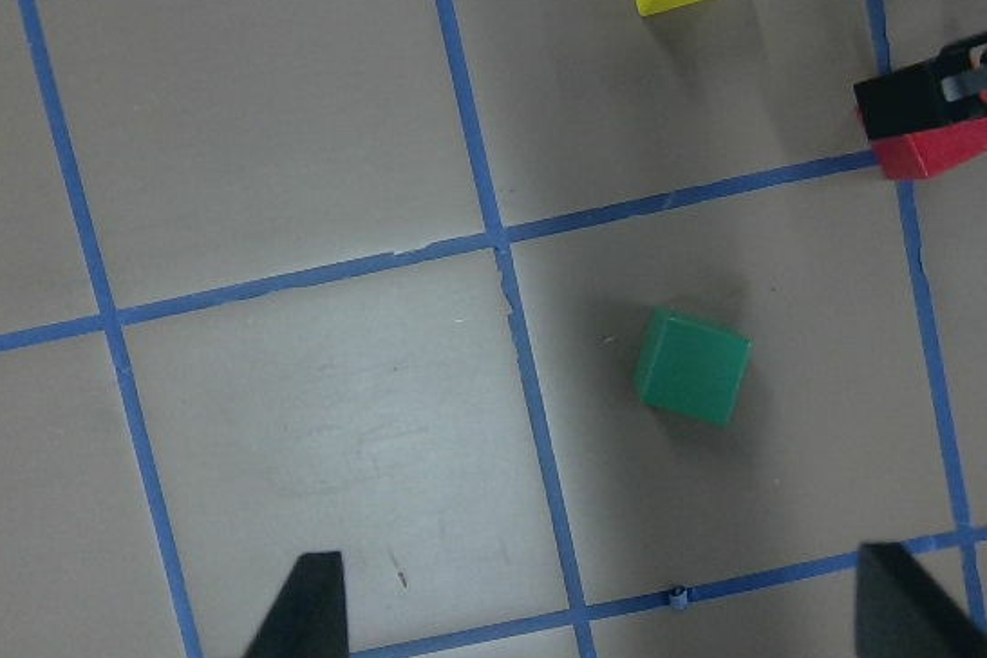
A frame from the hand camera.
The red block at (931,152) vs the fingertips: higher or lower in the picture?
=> Higher.
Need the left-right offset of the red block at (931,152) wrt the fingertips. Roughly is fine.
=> Right by 200 millimetres.
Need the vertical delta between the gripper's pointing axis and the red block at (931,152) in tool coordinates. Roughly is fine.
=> Up by 87 millimetres.
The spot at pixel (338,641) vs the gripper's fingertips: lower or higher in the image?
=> Lower.
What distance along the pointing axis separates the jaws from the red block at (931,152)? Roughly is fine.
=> 291 millimetres.
